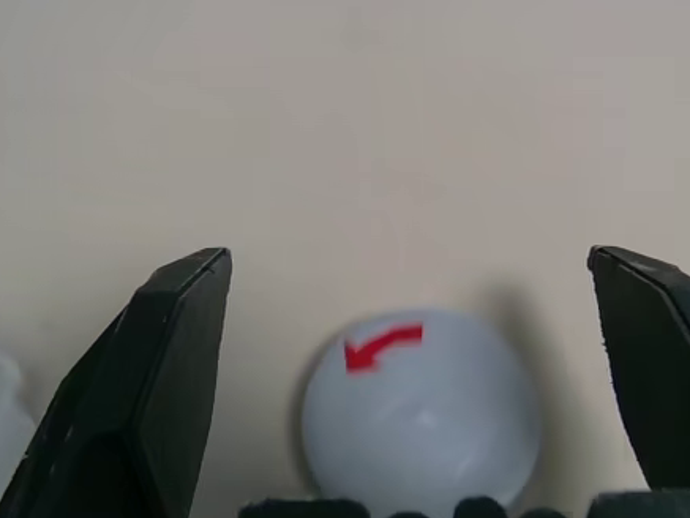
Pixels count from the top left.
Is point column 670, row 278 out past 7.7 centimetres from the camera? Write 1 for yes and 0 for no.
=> 1
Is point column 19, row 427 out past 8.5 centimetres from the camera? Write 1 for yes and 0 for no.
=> 1
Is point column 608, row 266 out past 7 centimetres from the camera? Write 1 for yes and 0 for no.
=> 1
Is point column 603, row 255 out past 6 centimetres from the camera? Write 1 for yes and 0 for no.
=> 1
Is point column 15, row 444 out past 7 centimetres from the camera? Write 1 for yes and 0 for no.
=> 1
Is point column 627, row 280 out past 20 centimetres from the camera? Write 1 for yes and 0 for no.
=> 0
